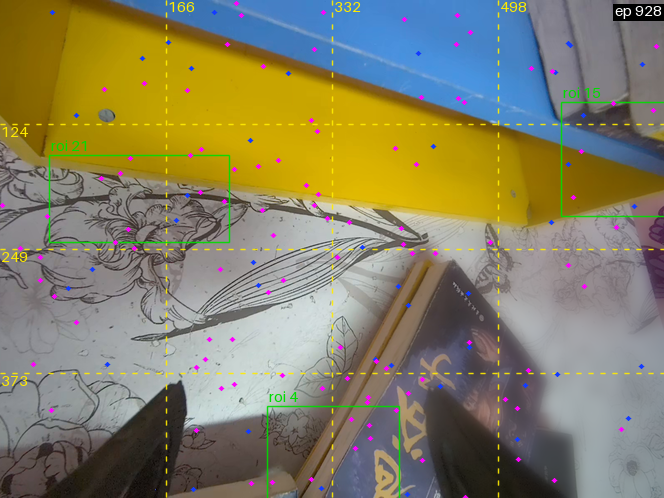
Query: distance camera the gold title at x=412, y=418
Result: 196 mm
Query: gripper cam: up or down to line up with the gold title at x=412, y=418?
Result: Down
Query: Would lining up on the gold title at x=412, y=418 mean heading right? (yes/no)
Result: Yes
